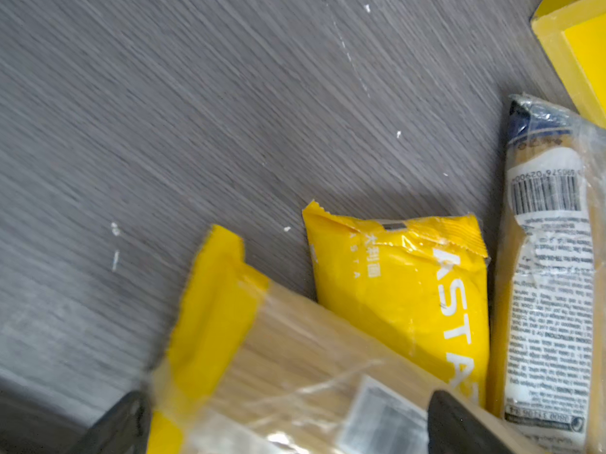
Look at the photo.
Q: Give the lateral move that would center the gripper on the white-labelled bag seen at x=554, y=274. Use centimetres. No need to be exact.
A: Close to 13 centimetres to the right.
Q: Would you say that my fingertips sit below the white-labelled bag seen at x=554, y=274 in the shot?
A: Yes.
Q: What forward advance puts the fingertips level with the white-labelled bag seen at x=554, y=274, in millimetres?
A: About 65 millimetres, forward only.
